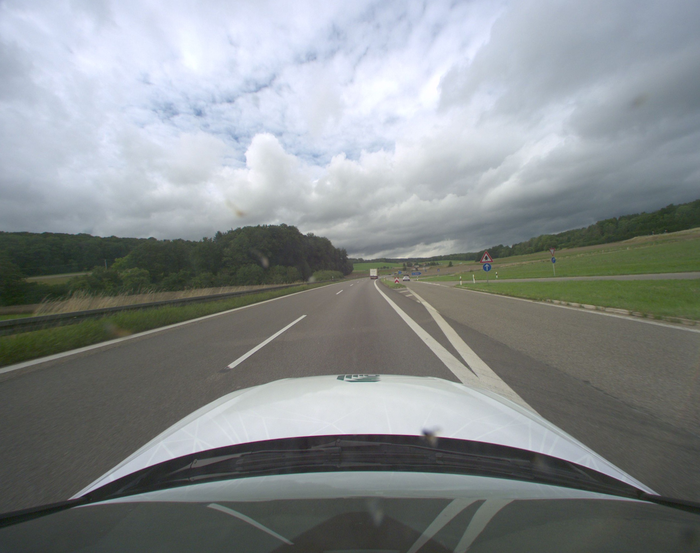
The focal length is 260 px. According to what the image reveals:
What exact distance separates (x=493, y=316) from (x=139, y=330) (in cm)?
1118

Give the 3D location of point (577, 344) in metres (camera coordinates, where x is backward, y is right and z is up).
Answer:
(-5.38, 4.58, -1.41)

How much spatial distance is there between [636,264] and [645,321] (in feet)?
105

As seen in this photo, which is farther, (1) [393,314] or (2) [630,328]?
(1) [393,314]

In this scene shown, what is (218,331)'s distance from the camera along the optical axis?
24.5 feet

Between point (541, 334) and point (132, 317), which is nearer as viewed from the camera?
point (541, 334)

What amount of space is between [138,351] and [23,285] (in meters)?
122

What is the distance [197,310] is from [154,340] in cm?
421

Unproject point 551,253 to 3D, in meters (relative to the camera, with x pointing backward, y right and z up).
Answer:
(-31.30, 23.43, 2.58)

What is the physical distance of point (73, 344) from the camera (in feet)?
19.2

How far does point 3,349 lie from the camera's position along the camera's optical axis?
4790 mm

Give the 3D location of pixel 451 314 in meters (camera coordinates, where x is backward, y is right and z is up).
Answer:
(-9.68, 3.58, -1.46)

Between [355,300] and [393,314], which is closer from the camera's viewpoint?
[393,314]

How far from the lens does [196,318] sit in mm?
9967

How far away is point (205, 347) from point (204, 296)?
22.2ft

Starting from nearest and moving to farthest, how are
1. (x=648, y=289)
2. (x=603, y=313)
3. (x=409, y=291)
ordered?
(x=603, y=313)
(x=648, y=289)
(x=409, y=291)

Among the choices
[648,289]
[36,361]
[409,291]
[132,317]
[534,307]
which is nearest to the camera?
[36,361]

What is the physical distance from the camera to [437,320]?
8650 mm

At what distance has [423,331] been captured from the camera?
6.98m

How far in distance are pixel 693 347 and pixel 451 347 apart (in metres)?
4.41

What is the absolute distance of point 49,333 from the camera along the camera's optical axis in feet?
18.1

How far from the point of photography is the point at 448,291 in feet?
69.7

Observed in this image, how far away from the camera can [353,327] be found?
306 inches
